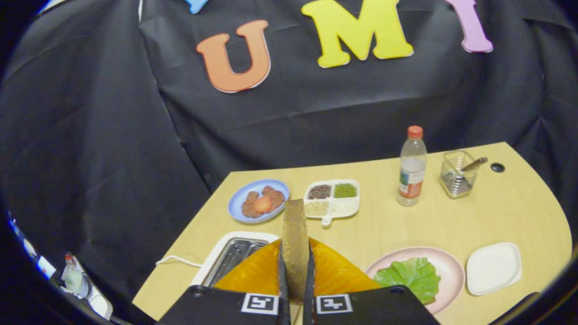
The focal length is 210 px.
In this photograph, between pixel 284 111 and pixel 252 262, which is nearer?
pixel 252 262

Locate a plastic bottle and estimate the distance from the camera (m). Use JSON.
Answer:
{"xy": [413, 166], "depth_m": 0.403}

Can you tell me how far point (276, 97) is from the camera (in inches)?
29.71

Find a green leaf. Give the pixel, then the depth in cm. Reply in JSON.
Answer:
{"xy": [410, 277], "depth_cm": 26.7}

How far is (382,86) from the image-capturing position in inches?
25.93

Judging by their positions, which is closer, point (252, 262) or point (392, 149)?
point (252, 262)

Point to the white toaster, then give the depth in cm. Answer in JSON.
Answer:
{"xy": [230, 254], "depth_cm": 29.4}

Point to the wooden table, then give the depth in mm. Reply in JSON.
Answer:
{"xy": [389, 228], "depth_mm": 426}

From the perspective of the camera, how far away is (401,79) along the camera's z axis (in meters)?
0.622

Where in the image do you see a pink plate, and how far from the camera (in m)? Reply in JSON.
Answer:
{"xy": [452, 273], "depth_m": 0.239}

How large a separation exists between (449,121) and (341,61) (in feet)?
1.705

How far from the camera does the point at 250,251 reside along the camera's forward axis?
30.3 cm

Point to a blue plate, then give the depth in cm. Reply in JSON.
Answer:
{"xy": [258, 201], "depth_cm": 61.1}

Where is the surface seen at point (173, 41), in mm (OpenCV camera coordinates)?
(-532, -598, 662)

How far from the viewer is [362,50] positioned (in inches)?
23.75

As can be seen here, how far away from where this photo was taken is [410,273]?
273 mm

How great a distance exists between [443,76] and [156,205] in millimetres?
1326

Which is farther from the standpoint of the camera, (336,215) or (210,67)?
(210,67)

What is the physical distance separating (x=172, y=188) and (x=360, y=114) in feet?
2.919

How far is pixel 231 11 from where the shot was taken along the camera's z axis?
57.8 cm

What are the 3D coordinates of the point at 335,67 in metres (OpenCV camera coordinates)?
(0.163, -0.391, 0.661)

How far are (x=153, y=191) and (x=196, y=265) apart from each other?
1.679ft

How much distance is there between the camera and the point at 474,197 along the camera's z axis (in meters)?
0.382
